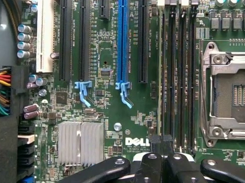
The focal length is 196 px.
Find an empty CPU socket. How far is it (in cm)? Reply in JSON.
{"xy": [241, 93], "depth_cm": 19.1}
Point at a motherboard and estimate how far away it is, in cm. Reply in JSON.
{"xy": [106, 51], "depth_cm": 20.6}
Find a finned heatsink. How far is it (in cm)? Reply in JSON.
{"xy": [81, 143], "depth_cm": 19.7}
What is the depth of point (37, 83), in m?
0.202
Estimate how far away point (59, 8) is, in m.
0.211
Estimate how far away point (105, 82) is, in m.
0.205
